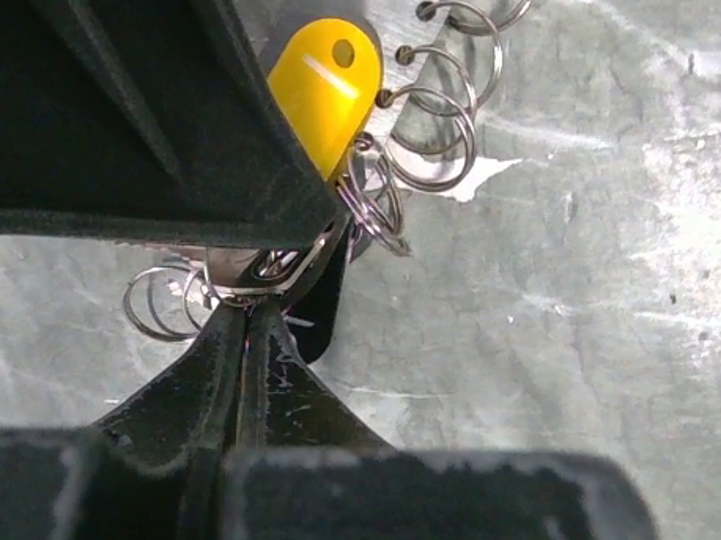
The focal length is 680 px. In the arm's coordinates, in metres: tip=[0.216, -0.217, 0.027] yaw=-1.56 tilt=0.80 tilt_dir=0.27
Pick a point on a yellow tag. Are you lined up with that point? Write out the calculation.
Yellow tag: at (326, 68)
Spot straight below the gripper: (275, 297)
Offset right in the picture ≈ 0.015 m
Offset up in the picture ≈ 0.053 m
Picture right, in the arm's axes = (cos(yaw), sin(yaw)) = (cos(-1.56), sin(-1.56)) = (0.011, -1.000)
Picture up, in the arm's axes = (-sin(yaw), cos(yaw)) = (1.000, 0.011)
Move = offset right × picture right + offset up × picture up = 0.015 × (0.011, -1.000) + 0.053 × (1.000, 0.011) = (0.053, -0.014) m
New position = tip + move = (0.216, -0.217) + (0.053, -0.014) = (0.269, -0.231) m
Distance to move = √(0.053² + (-0.014)²) = 0.055 m
Lined up (within 0.02 m)? 0.055 ≥ 0.02, so no
